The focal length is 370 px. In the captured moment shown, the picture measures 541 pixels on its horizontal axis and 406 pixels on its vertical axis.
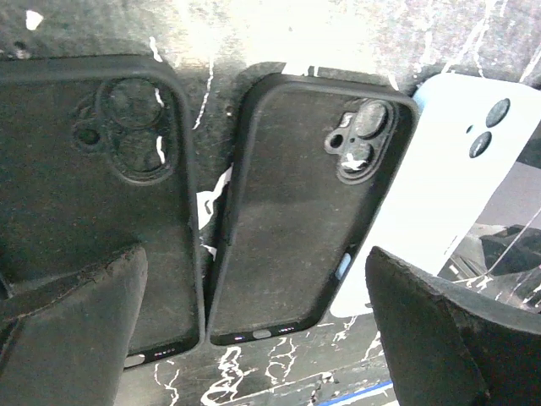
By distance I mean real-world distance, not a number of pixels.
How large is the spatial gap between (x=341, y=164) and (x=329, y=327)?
14.1cm

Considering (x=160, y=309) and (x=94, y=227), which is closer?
(x=94, y=227)

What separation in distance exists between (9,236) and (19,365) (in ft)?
0.25

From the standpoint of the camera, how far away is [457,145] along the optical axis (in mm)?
184

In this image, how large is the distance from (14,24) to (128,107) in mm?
36

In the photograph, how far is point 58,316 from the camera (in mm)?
83

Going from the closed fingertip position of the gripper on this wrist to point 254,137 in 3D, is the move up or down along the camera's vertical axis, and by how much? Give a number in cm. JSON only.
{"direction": "up", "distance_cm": 4.3}

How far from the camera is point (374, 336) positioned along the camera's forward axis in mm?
296

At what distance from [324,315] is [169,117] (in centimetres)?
16.1

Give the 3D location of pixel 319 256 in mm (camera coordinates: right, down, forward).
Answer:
(26, 29, 201)

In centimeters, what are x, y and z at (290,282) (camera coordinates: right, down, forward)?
(1.1, 4.5, 20.6)

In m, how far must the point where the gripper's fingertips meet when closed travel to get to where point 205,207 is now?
0.03

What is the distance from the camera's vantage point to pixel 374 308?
0.14m

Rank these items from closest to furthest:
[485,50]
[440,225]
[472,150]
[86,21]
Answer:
[86,21] < [485,50] < [472,150] < [440,225]

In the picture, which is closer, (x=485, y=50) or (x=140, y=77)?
(x=140, y=77)

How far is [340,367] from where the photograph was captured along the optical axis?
0.31 m

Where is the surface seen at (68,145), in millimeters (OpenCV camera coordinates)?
(-65, -19, 116)

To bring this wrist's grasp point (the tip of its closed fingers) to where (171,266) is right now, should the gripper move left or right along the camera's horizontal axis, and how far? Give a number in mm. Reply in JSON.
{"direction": "left", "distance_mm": 39}

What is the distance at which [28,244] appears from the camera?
0.13m

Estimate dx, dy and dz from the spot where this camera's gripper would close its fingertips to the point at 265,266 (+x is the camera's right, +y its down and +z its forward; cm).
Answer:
(0.4, 1.4, 4.0)

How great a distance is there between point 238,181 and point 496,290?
0.30 m

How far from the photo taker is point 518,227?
0.27 m

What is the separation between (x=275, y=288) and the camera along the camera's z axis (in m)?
0.20

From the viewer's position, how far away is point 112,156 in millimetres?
124

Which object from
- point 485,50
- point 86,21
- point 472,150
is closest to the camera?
point 86,21

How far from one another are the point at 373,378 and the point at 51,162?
349 millimetres
